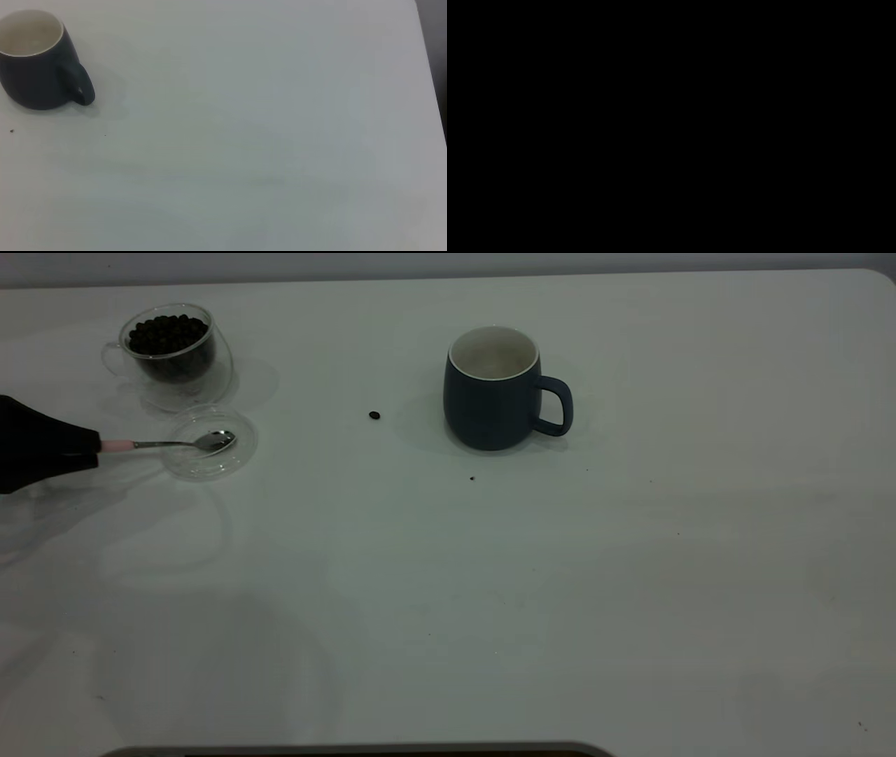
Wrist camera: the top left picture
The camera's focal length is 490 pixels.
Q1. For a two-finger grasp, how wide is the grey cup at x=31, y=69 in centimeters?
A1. 9.3 cm

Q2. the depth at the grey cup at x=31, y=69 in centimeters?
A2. 53.3 cm

